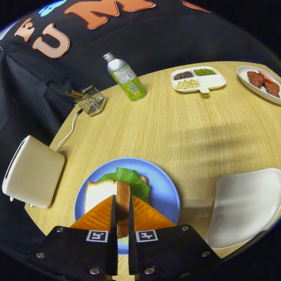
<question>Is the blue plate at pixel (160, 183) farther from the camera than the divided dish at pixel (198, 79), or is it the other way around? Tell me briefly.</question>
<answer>the divided dish</answer>
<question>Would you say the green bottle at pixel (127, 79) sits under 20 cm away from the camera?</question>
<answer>nope</answer>
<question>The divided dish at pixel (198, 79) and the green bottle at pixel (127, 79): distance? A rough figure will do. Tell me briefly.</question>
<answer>Best guess: 21 cm.</answer>
